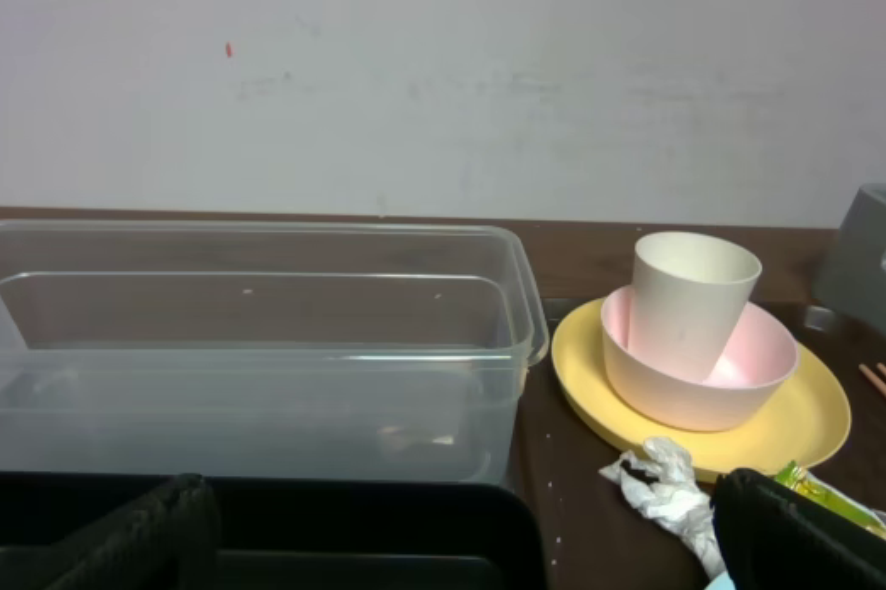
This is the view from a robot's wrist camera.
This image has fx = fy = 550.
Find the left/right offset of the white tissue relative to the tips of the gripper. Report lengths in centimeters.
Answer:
10.3 centimetres to the right.
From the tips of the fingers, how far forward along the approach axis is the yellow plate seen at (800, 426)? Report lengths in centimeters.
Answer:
19.4 centimetres.
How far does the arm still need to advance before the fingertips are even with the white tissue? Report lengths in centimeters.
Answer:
12.9 centimetres.
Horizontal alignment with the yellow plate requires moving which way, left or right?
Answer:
Right.
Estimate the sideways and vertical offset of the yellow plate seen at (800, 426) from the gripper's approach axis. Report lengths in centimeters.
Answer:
20.4 centimetres to the right, then 13.8 centimetres down.
